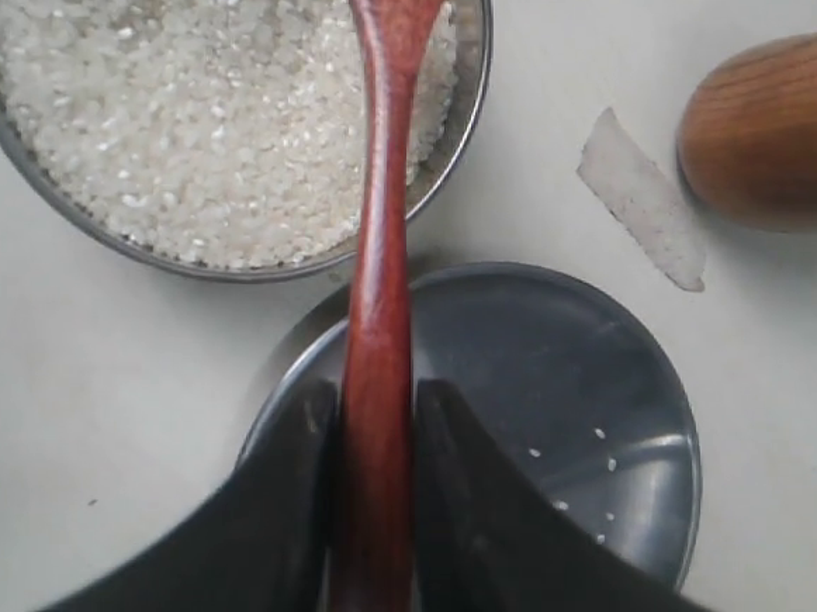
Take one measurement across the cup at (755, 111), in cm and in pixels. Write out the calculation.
True size ≈ 6.9 cm
Endpoints: (755, 47), (755, 227)
Apparent size = 227 − 47 = 180 px
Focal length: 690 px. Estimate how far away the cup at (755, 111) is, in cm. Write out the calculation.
Depth = focal length × true size / apparent size = 690 × 6.9 / 180 = 26.4 cm
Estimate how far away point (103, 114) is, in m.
0.178
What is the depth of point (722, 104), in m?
0.267
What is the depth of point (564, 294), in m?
0.275
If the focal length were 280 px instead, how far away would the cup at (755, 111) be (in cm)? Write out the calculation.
Depth = focal length × true size / apparent size = 280 × 6.9 / 180 = 10.7 cm
